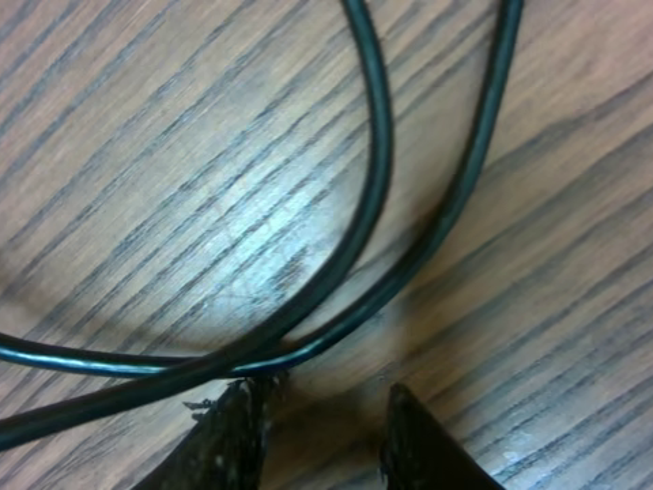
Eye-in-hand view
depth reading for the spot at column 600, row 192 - 9.0 centimetres
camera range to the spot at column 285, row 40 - 9.6 centimetres
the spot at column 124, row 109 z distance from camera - 10.1 centimetres
